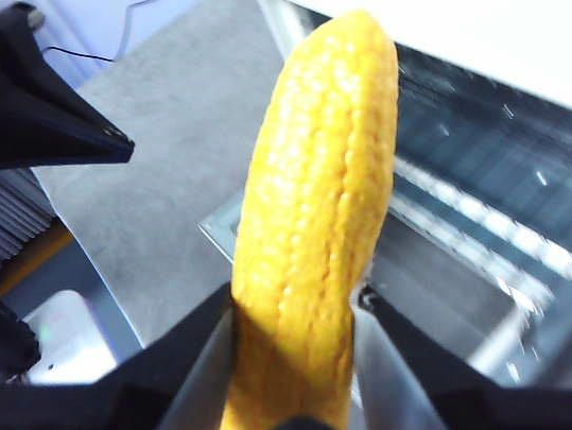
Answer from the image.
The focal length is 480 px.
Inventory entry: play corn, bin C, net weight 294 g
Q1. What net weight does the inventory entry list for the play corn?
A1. The entry lists a net weight of 294 g.

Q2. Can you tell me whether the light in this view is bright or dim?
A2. The light is bright, with the upper right of the view looking washed out to white.

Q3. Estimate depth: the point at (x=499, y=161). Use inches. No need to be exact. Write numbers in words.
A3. seventeen inches

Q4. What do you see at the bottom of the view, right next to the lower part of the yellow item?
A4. Blurry dark and grey gripper fingers are on either side of it.

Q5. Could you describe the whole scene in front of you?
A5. A yellow ear of corn stands upright in the middle of the view, between my blurry gripper fingers. Behind it are a flat grey surface and a dark, metallic structure with shiny edges. A black pointed object reaches in from the left.

